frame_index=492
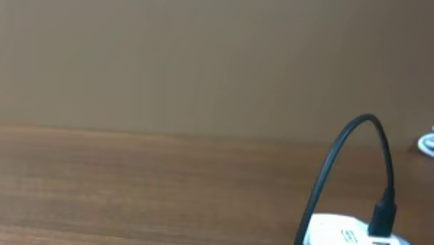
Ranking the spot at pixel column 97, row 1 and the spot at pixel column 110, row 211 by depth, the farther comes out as the spot at pixel column 97, row 1.
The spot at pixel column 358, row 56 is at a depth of 62.5 centimetres.
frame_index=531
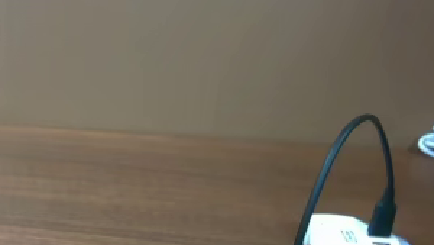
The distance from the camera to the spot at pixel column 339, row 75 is 63.2 centimetres.
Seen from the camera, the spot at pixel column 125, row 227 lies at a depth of 43.2 centimetres.
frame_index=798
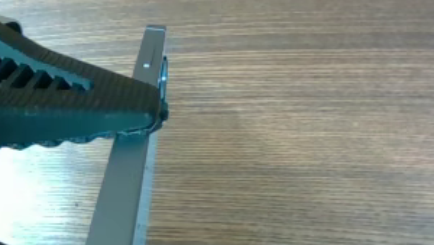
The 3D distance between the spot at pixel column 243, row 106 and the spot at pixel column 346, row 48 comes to 9.2 centimetres.
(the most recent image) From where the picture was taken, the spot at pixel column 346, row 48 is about 39.8 centimetres away.
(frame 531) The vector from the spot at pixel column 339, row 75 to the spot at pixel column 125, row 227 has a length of 34.6 centimetres.
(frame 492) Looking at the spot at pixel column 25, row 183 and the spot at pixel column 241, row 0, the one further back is the spot at pixel column 241, row 0.
